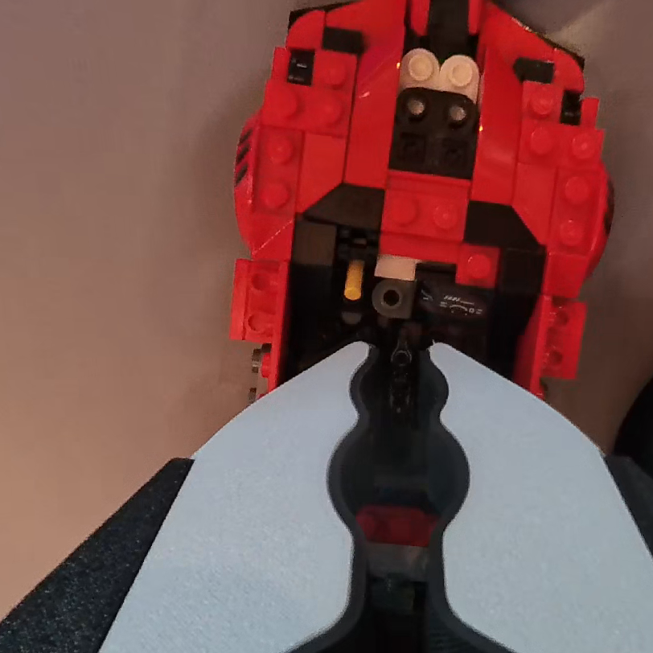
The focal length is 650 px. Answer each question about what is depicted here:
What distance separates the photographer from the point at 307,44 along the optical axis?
138 mm

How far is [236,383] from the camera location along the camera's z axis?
0.496ft

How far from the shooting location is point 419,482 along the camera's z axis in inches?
5.27

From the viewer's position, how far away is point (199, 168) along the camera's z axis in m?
0.152

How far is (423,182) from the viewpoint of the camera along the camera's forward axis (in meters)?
0.126

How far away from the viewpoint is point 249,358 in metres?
0.151

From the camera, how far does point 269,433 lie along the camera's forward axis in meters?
0.101

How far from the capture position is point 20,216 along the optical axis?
0.153 meters
